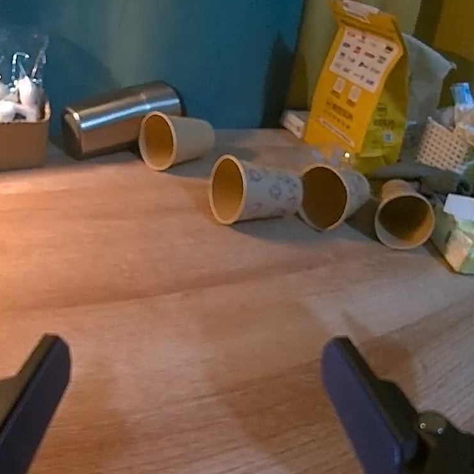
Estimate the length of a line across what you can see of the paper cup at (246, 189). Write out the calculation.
Actual size ~ 10.4 cm
Endpoints: (209, 189), (302, 189)
Size in the image = 302 - 209 = 93 px
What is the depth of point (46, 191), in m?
0.417
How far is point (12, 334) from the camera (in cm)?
25.9
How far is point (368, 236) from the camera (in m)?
0.441
